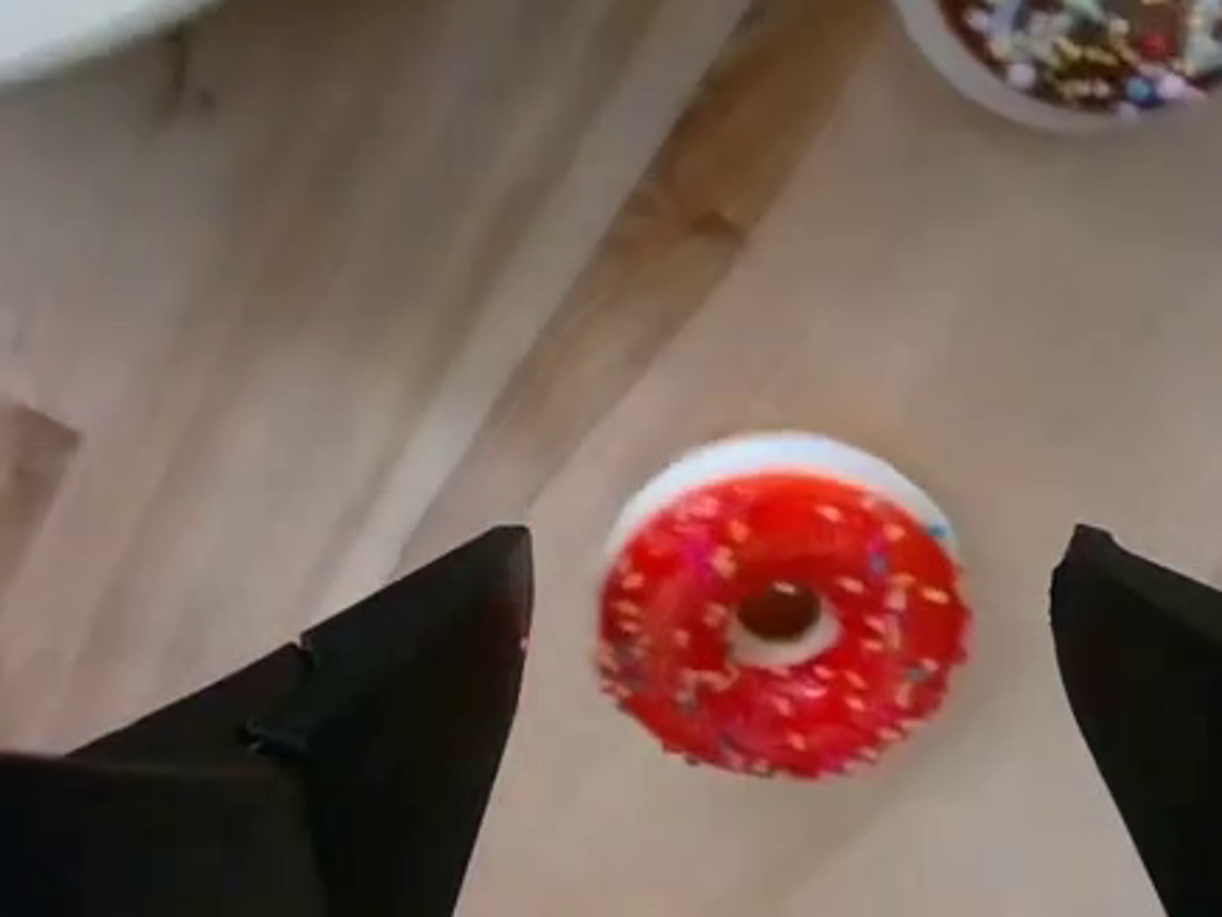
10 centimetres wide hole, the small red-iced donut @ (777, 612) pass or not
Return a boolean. True
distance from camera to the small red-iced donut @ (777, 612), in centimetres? 11.7
